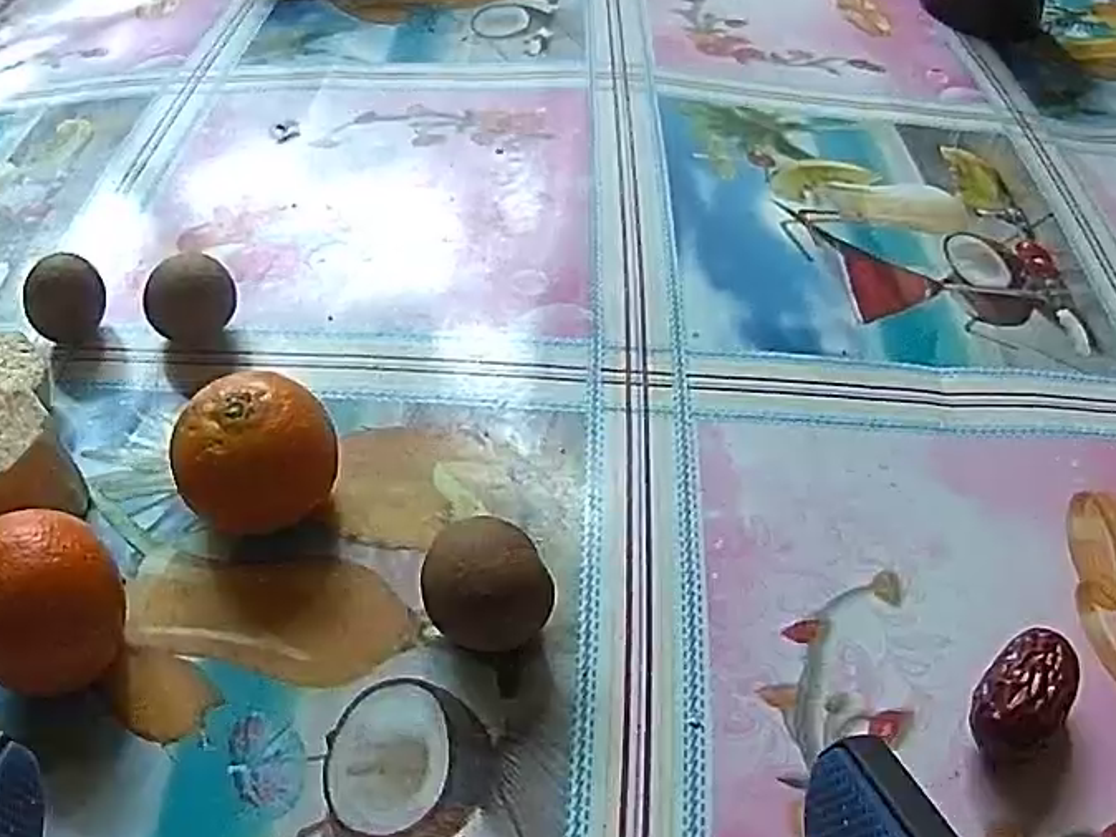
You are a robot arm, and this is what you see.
- the brown fruit @ (484, 575) distance from lens: 17.7 centimeters
- the brown fruit @ (484, 575) est. width: 2.5 centimeters
